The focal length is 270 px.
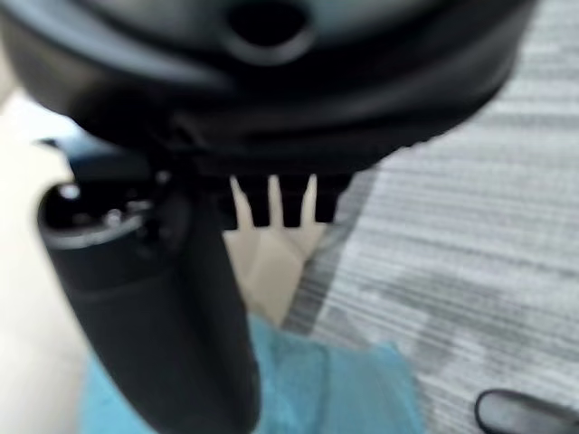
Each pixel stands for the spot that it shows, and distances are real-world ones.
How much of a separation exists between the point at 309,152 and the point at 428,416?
1.546 feet

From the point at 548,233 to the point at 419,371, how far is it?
0.293 metres

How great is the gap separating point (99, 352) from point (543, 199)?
60.0 centimetres

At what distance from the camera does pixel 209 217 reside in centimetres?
7.0

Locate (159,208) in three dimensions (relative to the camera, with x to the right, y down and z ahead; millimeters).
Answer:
(-28, -4, 60)

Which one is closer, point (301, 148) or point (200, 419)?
point (301, 148)

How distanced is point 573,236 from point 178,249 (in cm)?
57.1

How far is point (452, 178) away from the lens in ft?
1.681

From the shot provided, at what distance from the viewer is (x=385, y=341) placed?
44.4cm

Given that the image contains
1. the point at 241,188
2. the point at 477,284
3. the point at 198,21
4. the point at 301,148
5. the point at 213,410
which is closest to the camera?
the point at 198,21

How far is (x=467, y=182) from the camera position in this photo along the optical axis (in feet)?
1.641

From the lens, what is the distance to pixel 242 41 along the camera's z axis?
40mm

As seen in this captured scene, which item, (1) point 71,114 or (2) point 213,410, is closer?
(1) point 71,114

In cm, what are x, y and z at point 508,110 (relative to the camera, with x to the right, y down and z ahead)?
(42.5, -22.3, 52.5)

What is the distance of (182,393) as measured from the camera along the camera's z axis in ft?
0.251

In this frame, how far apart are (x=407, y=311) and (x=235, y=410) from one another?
16.81 inches

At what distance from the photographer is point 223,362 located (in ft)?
0.255

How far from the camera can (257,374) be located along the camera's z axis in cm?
9.8

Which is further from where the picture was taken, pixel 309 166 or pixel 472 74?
pixel 309 166

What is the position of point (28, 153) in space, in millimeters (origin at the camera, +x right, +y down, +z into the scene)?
(-215, -61, 225)

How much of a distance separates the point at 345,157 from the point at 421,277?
1.509 ft

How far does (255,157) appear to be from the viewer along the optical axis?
0.207 ft

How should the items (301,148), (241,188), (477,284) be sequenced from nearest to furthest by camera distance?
(301,148), (241,188), (477,284)
